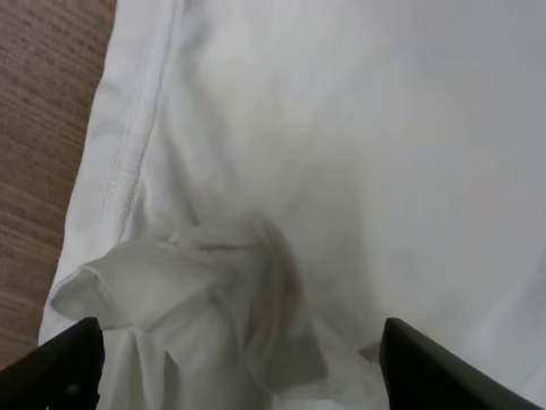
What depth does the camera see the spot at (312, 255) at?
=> 15.6 cm
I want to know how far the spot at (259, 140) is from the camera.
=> 14.2 cm
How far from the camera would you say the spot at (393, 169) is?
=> 16.1 cm
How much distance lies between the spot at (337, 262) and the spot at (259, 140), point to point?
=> 6.2 cm
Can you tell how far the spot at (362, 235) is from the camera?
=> 16.2 cm
